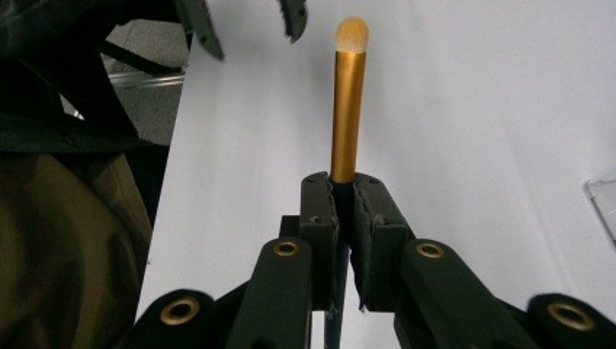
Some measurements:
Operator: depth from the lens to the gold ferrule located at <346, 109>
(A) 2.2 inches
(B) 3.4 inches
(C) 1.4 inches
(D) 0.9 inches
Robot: (B)
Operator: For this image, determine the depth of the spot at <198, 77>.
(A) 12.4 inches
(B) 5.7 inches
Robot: (A)
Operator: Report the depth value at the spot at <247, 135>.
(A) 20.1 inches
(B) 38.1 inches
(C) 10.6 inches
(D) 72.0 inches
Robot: (C)
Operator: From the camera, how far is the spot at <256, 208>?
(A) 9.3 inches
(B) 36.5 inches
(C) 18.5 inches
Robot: (A)
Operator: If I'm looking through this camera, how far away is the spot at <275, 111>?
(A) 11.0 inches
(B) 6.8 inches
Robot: (A)
